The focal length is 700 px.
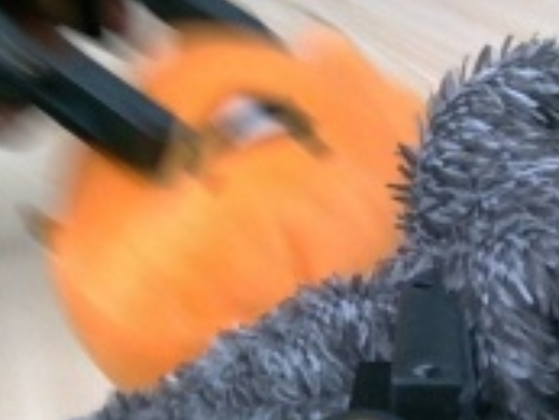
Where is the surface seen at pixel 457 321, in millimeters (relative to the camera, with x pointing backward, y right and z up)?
(-82, 21, -13)

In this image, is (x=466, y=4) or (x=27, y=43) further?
(x=466, y=4)

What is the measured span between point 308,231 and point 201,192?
27 millimetres

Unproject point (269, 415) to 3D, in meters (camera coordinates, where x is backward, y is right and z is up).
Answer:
(-0.091, -0.001, -0.027)

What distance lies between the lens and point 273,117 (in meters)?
0.179

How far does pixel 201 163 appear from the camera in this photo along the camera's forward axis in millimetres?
176

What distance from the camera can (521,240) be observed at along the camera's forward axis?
0.084m

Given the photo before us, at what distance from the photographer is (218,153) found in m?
0.176

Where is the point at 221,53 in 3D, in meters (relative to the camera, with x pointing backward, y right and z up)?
(-0.200, -0.014, 0.042)

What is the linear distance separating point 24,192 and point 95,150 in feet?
0.766

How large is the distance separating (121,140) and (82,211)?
0.021 meters

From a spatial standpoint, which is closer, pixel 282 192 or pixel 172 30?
pixel 282 192

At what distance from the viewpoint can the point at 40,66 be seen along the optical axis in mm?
190

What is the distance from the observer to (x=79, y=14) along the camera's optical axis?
0.253m

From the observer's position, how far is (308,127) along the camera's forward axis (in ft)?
0.582

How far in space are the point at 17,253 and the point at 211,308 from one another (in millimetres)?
230

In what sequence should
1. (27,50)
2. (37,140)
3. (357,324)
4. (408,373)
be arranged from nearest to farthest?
(408,373), (357,324), (27,50), (37,140)

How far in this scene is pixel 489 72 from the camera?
9.8 centimetres

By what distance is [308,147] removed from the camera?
17.4 centimetres

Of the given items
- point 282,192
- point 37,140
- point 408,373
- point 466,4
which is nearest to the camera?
point 408,373

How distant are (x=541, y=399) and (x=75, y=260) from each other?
0.433 ft

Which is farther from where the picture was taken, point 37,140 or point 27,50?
point 37,140
